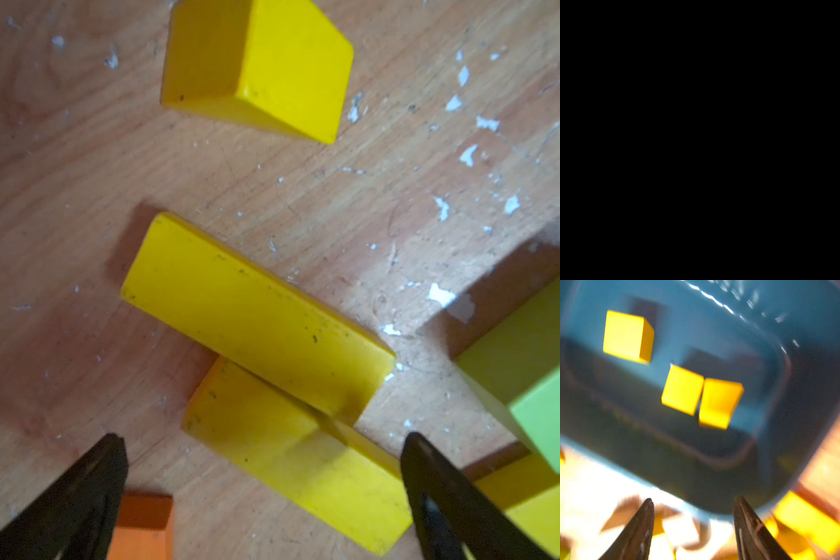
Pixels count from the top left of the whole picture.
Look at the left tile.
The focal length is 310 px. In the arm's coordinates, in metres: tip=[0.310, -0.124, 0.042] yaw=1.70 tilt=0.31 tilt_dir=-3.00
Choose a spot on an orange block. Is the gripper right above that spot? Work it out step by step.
Orange block: pixel (142, 524)
Going straight down, the gripper lands at: (261, 416)
Error right in the image ≈ -0.046 m
Error up in the image ≈ -0.041 m
Image right, in the arm's axes = (cos(yaw), sin(yaw)) = (cos(1.70), sin(1.70)) = (-0.129, 0.992)
Image up, in the arm's axes = (-sin(yaw), cos(yaw)) = (-0.992, -0.129)
Move = error right × image right + error up × image up = -0.046 × (-0.129, 0.992) + (-0.041) × (-0.992, -0.129) = (0.047, -0.040) m
Goal = tip + move = (0.310, -0.124) + (0.047, -0.040) = (0.357, -0.164) m
Distance to move = √(0.047² + (-0.040)²) = 0.062 m
Lined up (within 0.02 m)? 0.062 ≥ 0.02, so no
